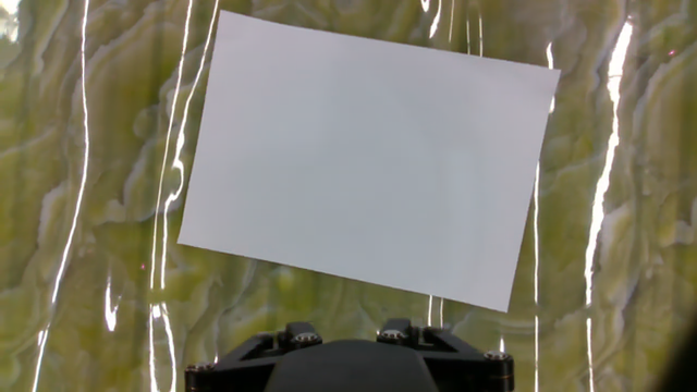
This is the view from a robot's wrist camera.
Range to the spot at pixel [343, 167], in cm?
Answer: 44.2 centimeters
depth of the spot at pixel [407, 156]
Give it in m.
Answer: 0.439 meters
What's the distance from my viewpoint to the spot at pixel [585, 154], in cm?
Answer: 43.8 centimeters
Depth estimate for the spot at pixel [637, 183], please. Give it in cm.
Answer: 43.9 centimeters
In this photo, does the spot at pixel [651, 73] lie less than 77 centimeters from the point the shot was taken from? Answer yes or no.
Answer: Yes
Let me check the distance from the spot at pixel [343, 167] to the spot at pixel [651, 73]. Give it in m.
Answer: 0.287 meters
